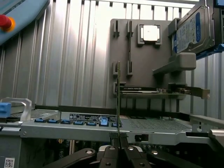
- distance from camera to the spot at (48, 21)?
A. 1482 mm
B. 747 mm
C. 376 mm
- C
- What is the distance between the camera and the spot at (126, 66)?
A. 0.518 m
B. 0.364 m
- B
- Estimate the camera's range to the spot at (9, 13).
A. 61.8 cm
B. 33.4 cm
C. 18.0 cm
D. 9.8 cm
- B
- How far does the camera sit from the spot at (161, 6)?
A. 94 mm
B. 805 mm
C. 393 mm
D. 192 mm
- C
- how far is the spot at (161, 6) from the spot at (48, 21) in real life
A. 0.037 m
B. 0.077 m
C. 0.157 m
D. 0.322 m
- D
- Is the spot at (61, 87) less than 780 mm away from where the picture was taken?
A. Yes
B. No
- A
